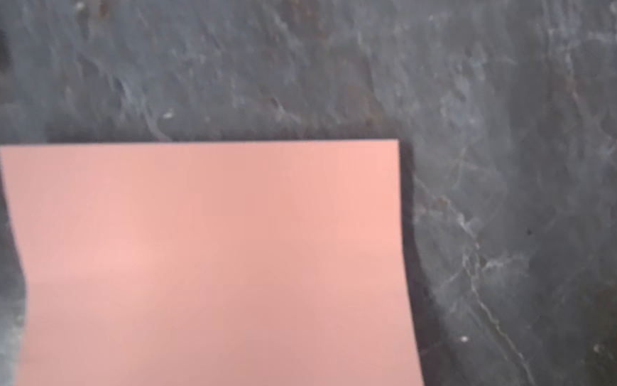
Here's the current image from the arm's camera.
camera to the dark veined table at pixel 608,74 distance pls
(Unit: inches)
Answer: 4.7 inches
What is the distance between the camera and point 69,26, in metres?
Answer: 0.118 metres
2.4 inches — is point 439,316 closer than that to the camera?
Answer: no
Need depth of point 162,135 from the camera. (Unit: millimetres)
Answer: 117 millimetres
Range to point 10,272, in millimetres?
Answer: 115 millimetres
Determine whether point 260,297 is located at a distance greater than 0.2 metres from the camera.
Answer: no
